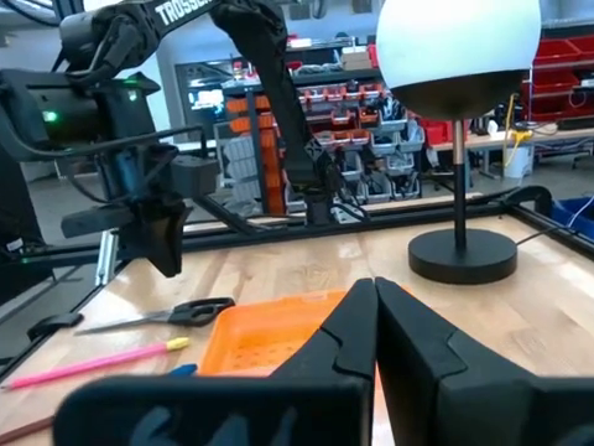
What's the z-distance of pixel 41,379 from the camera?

432 mm from the camera.

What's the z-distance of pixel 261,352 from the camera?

421 mm from the camera.

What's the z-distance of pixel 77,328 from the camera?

532 mm from the camera.

